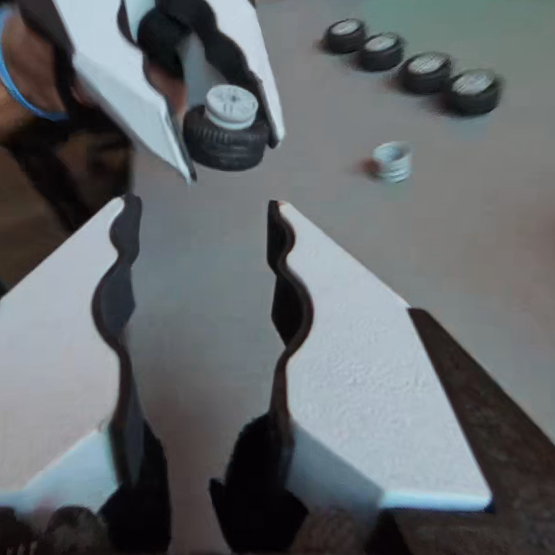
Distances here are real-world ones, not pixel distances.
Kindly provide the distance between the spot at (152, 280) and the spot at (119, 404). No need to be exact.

20 centimeters.

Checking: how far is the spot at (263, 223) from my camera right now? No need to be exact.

28 centimeters.

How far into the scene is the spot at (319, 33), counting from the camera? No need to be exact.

41 centimeters.

